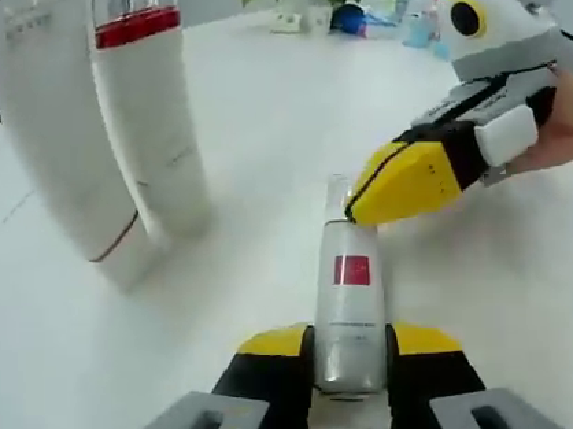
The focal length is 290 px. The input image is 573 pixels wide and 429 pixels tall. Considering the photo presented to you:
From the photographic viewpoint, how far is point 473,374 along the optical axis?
0.062 m

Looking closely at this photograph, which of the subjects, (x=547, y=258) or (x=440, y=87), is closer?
(x=547, y=258)

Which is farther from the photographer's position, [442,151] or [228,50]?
[228,50]

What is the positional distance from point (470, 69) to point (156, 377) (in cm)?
24.4

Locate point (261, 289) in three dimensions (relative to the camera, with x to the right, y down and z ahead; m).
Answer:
(-0.014, 0.039, 0.146)

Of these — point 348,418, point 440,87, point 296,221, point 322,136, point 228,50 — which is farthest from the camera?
point 228,50

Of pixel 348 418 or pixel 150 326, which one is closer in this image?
pixel 348 418

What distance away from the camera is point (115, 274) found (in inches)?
5.47

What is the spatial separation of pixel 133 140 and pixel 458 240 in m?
0.194

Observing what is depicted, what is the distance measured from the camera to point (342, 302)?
10.4cm

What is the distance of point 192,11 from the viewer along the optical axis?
2.057 meters

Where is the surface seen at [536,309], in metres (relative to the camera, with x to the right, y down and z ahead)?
(0.139, 0.060, 0.114)

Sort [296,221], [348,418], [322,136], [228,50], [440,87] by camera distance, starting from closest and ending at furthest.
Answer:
[348,418] < [296,221] < [322,136] < [440,87] < [228,50]

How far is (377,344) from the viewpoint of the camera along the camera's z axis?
93mm

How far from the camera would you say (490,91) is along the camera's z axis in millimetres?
123

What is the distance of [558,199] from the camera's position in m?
0.174

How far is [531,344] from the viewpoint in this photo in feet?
0.331

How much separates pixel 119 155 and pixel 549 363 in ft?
0.815

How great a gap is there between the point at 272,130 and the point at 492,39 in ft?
0.654

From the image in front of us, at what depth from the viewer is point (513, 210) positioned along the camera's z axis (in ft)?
0.561

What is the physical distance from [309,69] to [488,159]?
36.7cm

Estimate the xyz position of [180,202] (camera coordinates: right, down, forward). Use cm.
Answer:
(-6.2, -0.6, 16.2)

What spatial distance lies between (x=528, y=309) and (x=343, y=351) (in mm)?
118
